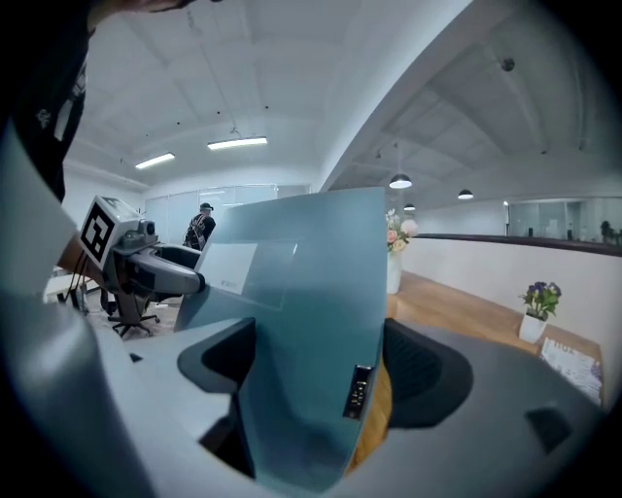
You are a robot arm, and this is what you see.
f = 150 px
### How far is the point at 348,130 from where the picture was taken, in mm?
Looks like 1645mm.

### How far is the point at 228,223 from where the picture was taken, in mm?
Looks like 138mm.

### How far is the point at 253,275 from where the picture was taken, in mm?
Looks like 107mm.

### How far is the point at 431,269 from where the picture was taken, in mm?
Looks like 654mm.

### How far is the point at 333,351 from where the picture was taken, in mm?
Looks like 69mm.

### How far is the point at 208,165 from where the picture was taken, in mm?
Looks like 3287mm.

